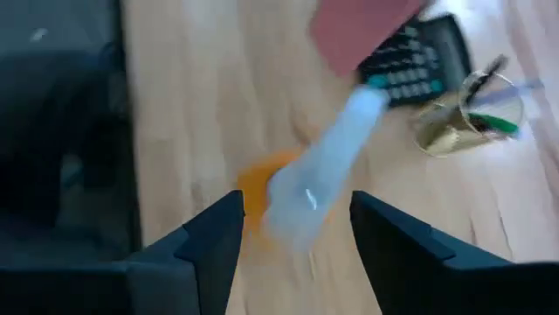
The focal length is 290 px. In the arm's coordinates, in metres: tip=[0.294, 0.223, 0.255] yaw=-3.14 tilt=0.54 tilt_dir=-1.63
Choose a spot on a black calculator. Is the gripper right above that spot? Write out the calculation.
Black calculator: at (410, 65)
Going straight down, the gripper lands at: (279, 209)
Error right in the image ≈ 0.184 m
Error up in the image ≈ 0.201 m
Image right, in the arm's axes = (cos(yaw), sin(yaw)) = (cos(-3.14), sin(-3.14)) = (-1.000, -0.002)
Image up, in the arm's axes = (-sin(yaw), cos(yaw)) = (0.002, -1.000)
Move = error right × image right + error up × image up = 0.184 × (-1.000, -0.002) + 0.201 × (0.002, -1.000) = (-0.184, -0.201) m
Target = tip + move = (0.294, 0.223) + (-0.184, -0.201) = (0.110, 0.022) m
Distance to move = √((-0.184)² + (-0.201)²) = 0.273 m
Lined up (within 0.02 m)? 0.273 ≥ 0.02, so no
